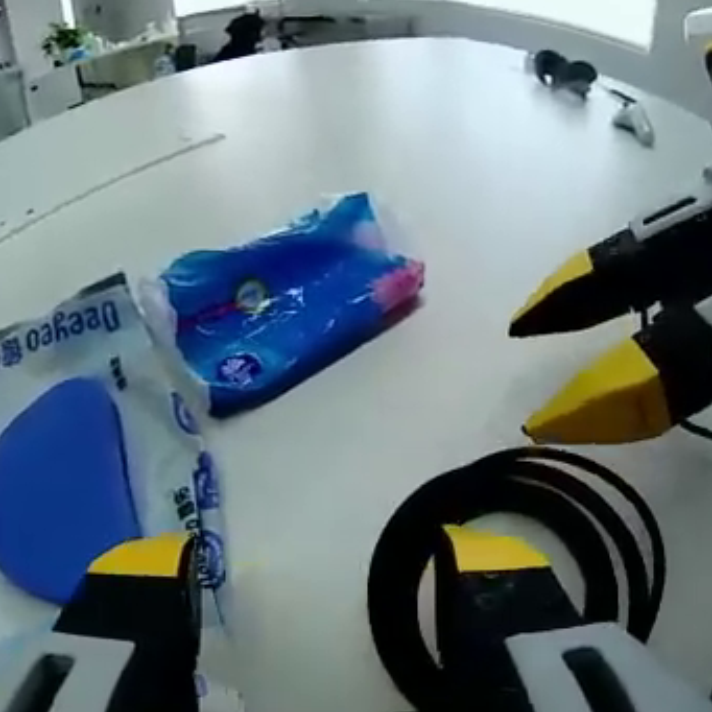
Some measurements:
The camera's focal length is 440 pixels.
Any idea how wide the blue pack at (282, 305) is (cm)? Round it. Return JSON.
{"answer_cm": 8}
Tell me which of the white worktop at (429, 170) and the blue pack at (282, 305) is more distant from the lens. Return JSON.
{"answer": "white worktop"}
